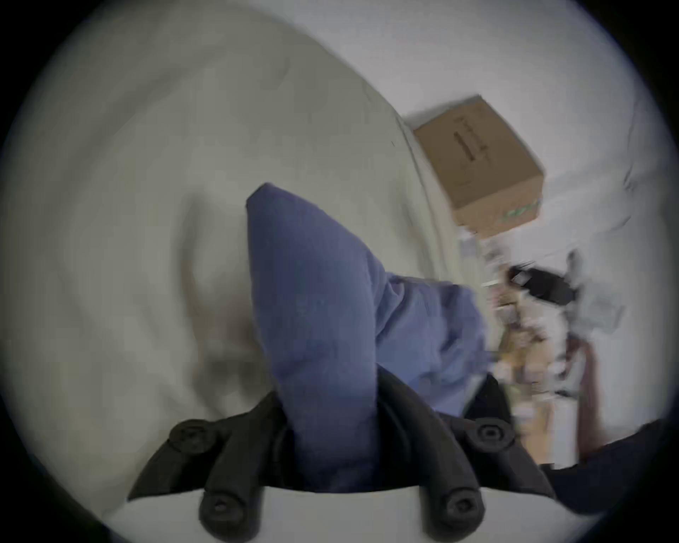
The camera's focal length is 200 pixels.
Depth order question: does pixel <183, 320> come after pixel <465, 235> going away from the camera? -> nope
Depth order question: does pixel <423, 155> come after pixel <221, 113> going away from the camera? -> yep
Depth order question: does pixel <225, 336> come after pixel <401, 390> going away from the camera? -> yep
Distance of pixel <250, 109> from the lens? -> 13 centimeters
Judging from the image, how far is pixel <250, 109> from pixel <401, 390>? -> 23 centimeters
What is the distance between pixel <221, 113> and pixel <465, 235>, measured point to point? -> 76 centimeters
